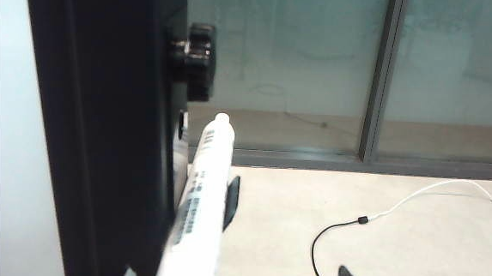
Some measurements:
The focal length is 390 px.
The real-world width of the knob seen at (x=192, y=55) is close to 12 millimetres.
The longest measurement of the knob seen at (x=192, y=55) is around 21 millimetres.
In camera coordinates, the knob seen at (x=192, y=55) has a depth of 104 millimetres.
